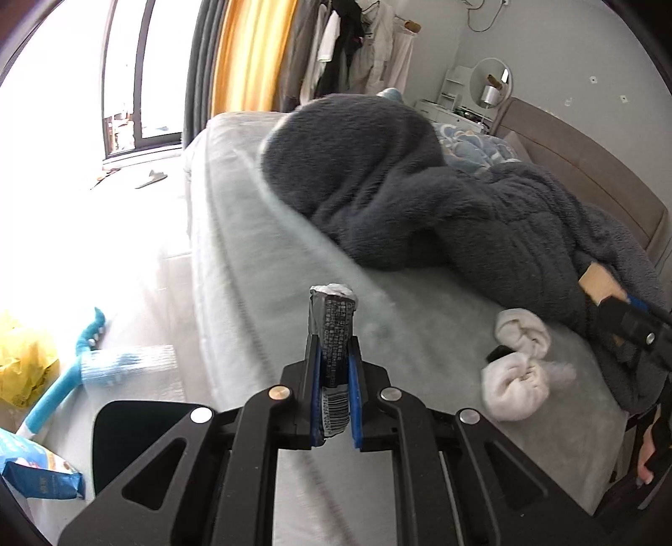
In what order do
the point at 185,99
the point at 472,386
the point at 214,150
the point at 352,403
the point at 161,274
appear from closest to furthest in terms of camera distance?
the point at 352,403 < the point at 472,386 < the point at 214,150 < the point at 161,274 < the point at 185,99

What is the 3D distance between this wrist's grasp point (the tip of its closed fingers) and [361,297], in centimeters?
10.8

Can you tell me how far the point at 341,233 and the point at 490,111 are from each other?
7.512 ft

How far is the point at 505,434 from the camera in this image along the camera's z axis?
0.15m

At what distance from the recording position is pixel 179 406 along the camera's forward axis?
0.841 ft

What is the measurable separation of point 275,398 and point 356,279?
179 millimetres

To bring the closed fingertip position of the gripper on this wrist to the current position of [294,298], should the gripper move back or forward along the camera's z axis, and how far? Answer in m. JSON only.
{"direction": "forward", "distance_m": 0.094}

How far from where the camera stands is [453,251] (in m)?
0.25

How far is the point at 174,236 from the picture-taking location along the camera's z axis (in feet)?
2.93

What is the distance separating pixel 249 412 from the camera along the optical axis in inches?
2.67

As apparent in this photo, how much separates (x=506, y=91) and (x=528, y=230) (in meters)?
2.20

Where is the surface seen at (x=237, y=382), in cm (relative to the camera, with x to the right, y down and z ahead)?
(-7.6, 8.1, 18.1)

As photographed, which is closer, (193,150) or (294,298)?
(294,298)

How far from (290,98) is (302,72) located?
21.4 cm

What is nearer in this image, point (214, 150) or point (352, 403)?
point (352, 403)

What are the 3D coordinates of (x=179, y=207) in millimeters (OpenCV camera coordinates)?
(-739, -339, 1039)

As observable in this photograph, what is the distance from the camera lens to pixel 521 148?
47.31 inches

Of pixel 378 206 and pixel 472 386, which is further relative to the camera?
pixel 378 206

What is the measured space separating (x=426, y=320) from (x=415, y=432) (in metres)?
0.19

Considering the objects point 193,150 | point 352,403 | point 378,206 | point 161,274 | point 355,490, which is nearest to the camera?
point 352,403

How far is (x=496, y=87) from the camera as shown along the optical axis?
1464mm

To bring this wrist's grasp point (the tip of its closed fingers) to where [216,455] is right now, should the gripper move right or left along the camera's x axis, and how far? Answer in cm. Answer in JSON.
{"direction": "left", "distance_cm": 3.5}

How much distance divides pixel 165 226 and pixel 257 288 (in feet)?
3.22

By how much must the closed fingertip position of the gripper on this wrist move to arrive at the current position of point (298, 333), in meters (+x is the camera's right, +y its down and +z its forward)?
(-0.028, 0.009, 0.068)

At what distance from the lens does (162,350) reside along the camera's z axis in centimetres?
55.7

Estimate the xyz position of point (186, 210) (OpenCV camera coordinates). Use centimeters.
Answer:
(-68.9, -31.8, 103.4)

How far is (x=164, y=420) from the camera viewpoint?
0.24 m
